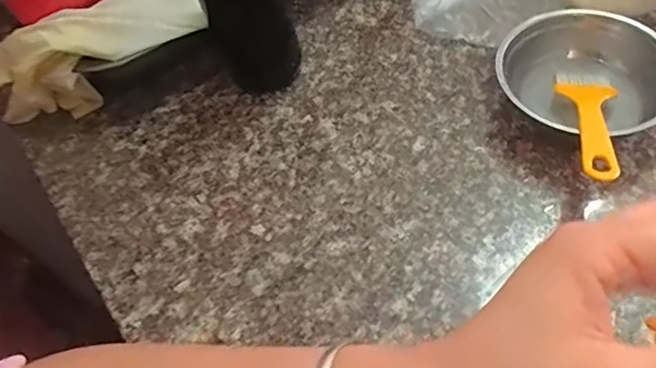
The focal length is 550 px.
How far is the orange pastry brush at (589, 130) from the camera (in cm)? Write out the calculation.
Opposite edges: (590, 83), (595, 180)
Real size across the view ≈ 6.3 cm
Size in pixels = sqrt((595 - 590)^2 + (180 - 83)^2) = 97 px
Distance = focal length * real size / size in pixels = 550 * 6.3 / 97 = 35.7 cm
